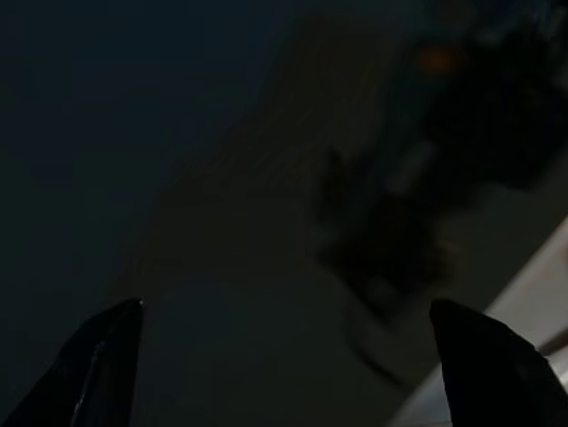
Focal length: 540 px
What is the distance between the camera and point (273,195)?
A. 23.4 cm
B. 12.4 cm
=> A
What is the distance between the camera and point (107,377)?
A. 8.4 cm
B. 17.8 cm
C. 37.9 cm
=> A
What is the distance between the camera and point (256,124)?
A. 13.4 cm
B. 20.9 cm
=> B
What is the distance between the camera and point (309,117)?
A. 21.7 cm
B. 6.4 cm
C. 11.8 cm
D. 3.5 cm
=> A
What is the distance between the camera and point (368,82)?
A. 10.1 cm
B. 21.7 cm
=> B
What is the distance between the camera and point (372,102)?
A. 5.3 cm
B. 10.9 cm
C. 22.4 cm
=> C
Camera-to-point (282,152) range?
A. 31.3 cm
B. 22.2 cm
=> B
how far is it point (282,152) to point (372,102)
A. 13.5 cm
B. 7.4 cm
C. 4.1 cm
D. 2.2 cm
=> C
